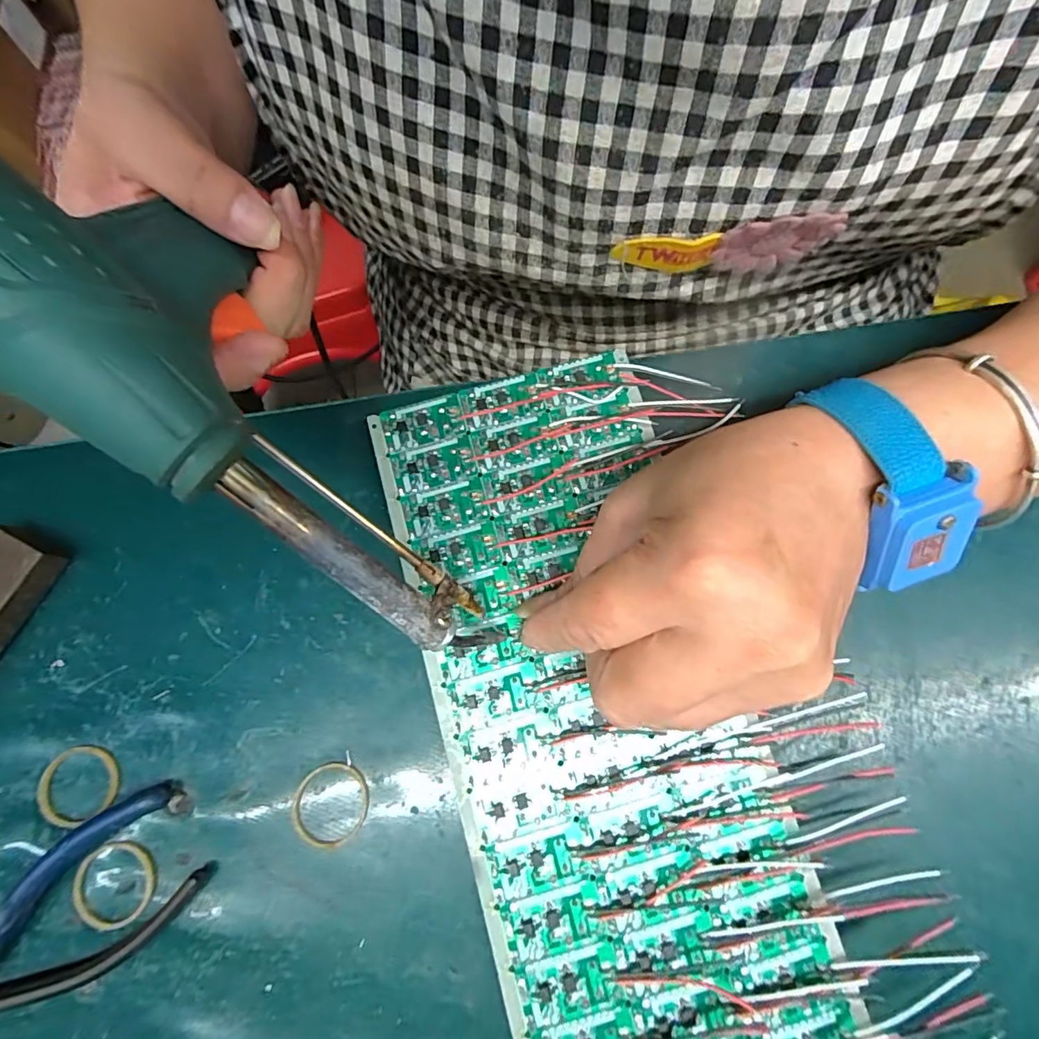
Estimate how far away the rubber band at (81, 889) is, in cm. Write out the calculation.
Edge pixels: (115, 840), (115, 931)
Real span ≈ 3.4 cm
Apparent span = 931 - 840 = 91 px
Focal length ≈ 520 px
Distance = focal length × real span / apparent span = 520 × 3.4 / 91 = 19.4 cm
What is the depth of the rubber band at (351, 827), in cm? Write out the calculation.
Edge pixels: (330, 761), (330, 849)
Real span ≈ 3.4 cm
Apparent span = 849 - 761 = 88 px
Distance = focal length × real span / apparent span = 520 × 3.4 / 88 = 20.1 cm
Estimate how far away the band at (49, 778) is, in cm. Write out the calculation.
Edge pixels: (36, 786), (121, 786)
Real span ≈ 3.3 cm
Apparent span = 121 - 36 = 85 px
Distance = focal length × real span / apparent span = 520 × 3.3 / 85 = 20.2 cm
